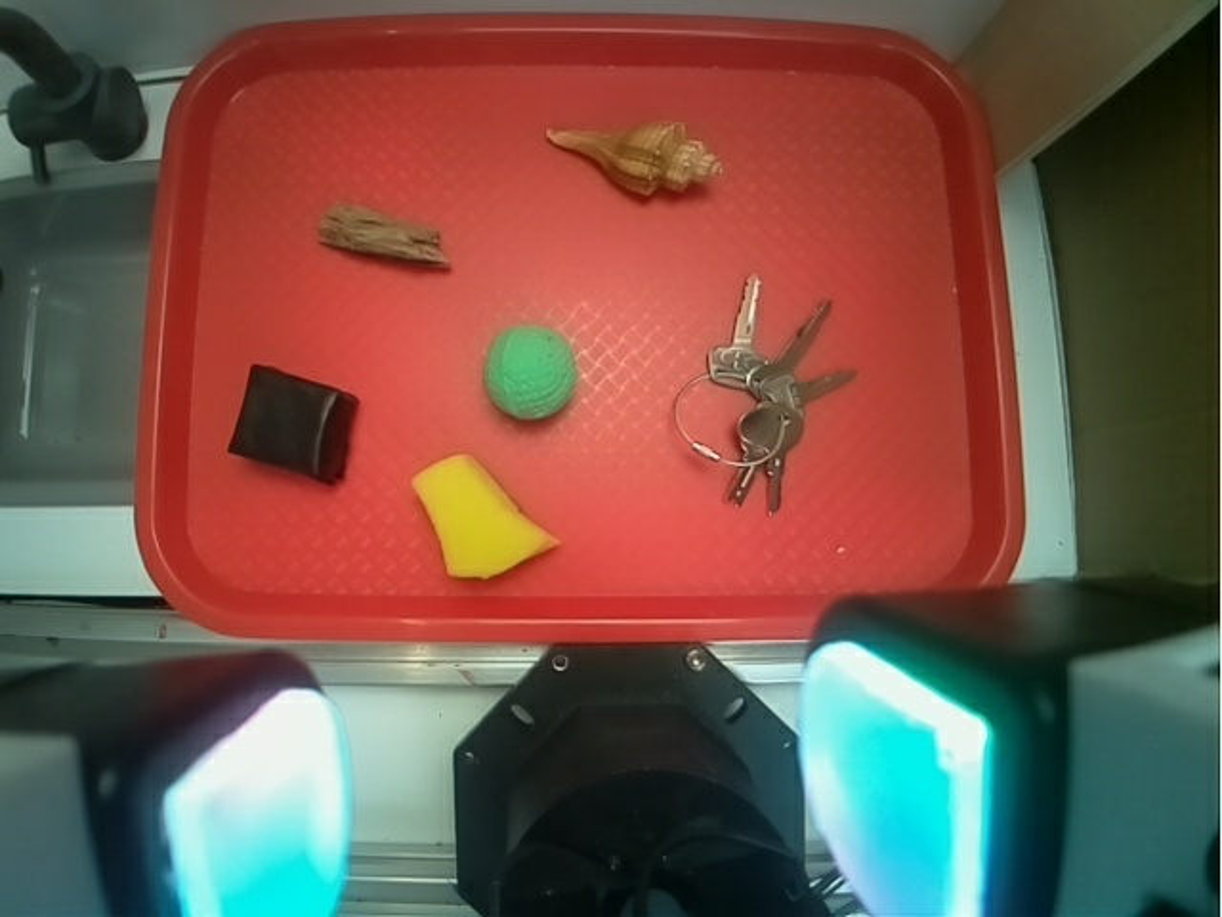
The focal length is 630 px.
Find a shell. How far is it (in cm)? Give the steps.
Pixel: (648, 157)
Edges: (632, 128), (636, 193)
Size in pixels = √((636 − 632)² + (193 − 128)²) = 65 px
Real size ≈ 3.1 cm
Distance = focal length × real size ÷ size in pixels = 630 × 3.1 ÷ 65 = 30.0 cm
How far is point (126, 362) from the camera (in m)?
0.300
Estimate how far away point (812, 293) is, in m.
0.294
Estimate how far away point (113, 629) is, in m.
0.290
